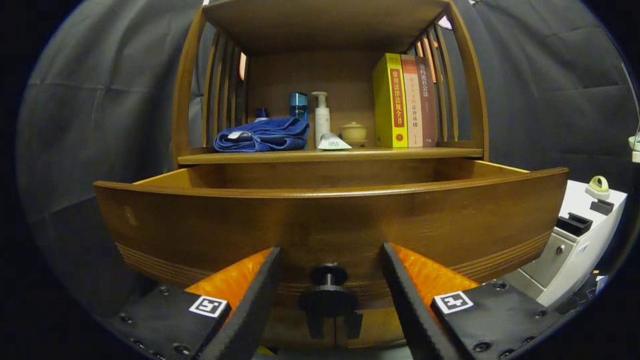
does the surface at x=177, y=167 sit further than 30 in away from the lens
nope
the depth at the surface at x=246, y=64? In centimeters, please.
roughly 60.7 cm
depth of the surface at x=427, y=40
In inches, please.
roughly 17.3 in
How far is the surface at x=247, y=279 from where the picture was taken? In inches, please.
roughly 4.2 in
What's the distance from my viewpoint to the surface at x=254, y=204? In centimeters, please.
roughly 15.1 cm
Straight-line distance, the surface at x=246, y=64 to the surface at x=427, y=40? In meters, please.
roughly 0.577 m
